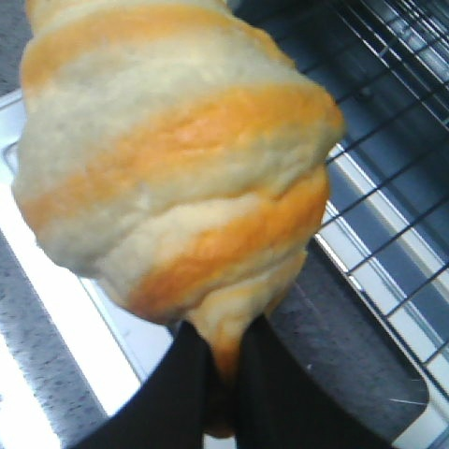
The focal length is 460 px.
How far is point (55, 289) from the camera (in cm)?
21.7
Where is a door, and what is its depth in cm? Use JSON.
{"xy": [66, 309], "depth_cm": 21.4}
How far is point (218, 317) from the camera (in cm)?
10.8
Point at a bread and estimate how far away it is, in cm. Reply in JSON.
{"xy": [178, 158], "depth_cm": 10.4}
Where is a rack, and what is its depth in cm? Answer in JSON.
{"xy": [430, 122], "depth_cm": 29.5}
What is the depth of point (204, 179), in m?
0.105
